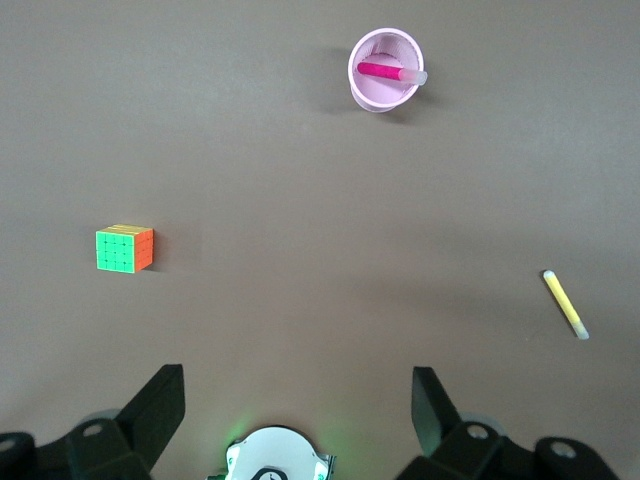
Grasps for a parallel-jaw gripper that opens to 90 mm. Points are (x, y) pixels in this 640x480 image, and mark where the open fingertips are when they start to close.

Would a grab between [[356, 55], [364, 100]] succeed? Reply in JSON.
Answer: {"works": false, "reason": "too_narrow"}

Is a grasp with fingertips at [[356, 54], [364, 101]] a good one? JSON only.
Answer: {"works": false, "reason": "too_narrow"}

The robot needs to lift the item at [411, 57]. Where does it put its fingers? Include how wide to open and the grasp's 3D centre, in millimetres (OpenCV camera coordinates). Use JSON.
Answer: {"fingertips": [[380, 56], [425, 100]], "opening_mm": 77, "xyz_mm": [99, -206, 478]}

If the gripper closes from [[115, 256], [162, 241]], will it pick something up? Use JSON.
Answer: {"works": false, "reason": "finger_hits_object"}

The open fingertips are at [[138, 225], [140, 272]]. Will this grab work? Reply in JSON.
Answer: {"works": true}

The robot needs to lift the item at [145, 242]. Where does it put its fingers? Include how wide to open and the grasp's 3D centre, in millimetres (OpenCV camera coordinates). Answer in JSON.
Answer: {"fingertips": [[118, 221], [143, 272]], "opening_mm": 88, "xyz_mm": [-306, 4, 615]}

